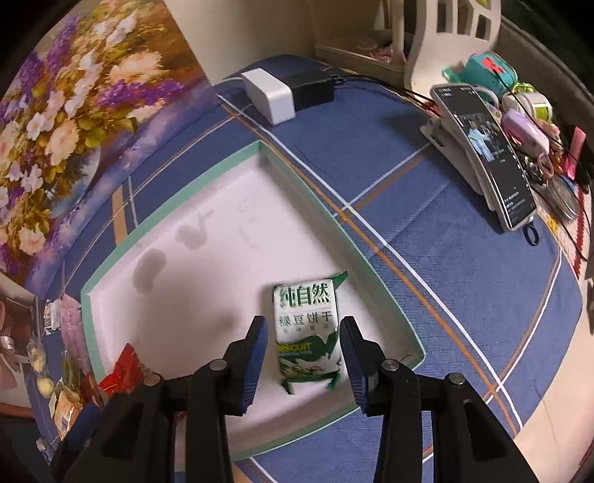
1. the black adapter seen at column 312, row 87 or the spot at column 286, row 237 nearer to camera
the spot at column 286, row 237
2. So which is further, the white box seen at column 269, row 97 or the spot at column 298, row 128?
the spot at column 298, row 128
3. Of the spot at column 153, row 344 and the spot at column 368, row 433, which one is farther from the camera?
the spot at column 153, row 344
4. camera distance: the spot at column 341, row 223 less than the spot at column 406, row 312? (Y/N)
N
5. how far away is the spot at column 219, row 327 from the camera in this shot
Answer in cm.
17.6 cm
